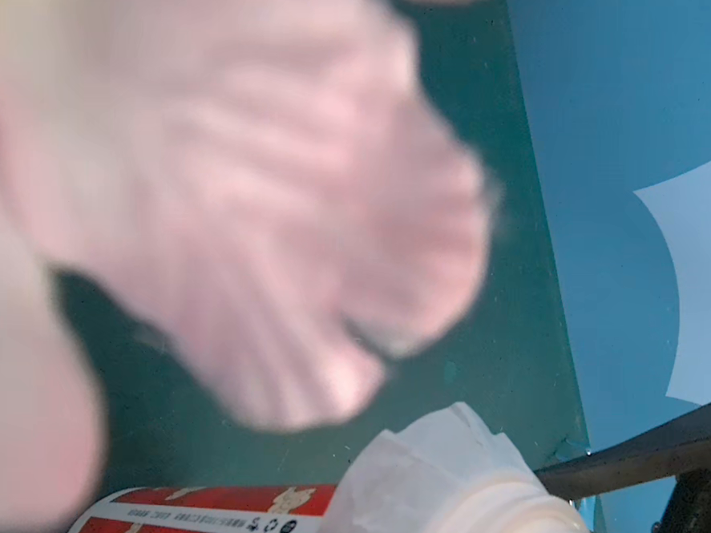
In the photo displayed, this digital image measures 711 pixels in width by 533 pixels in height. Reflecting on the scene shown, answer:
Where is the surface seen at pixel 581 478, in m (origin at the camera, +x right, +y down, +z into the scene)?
(0.060, 0.052, 0.130)

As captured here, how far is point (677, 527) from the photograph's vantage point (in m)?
0.133

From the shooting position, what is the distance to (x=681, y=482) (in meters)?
0.136

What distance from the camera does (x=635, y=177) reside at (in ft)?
1.762

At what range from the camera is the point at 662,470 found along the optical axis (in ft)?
0.424

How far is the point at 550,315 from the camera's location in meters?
0.518

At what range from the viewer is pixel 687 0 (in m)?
0.486

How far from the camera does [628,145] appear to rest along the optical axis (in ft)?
1.757

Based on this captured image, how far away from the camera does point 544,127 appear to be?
58.2 cm

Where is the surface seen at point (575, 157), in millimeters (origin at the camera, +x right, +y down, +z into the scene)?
(234, -105, 570)

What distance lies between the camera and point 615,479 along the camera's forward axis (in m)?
0.130

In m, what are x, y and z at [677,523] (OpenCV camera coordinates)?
(0.091, 0.067, 0.134)
